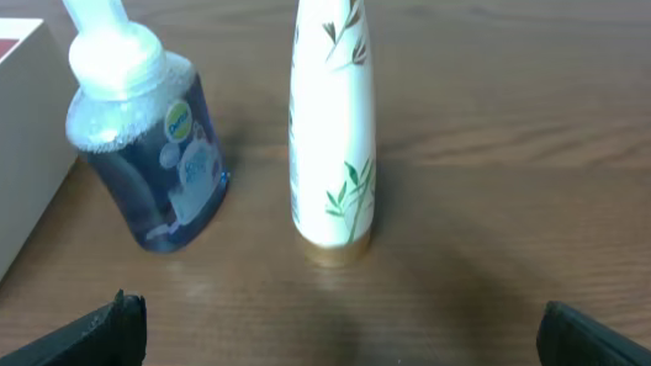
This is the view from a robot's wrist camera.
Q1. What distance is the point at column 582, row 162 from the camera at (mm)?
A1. 304

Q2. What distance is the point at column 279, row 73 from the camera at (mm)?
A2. 399

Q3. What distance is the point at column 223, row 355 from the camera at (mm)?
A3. 215

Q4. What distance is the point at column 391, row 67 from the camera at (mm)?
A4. 401

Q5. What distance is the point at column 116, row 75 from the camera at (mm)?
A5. 189

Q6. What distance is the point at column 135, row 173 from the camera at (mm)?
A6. 212

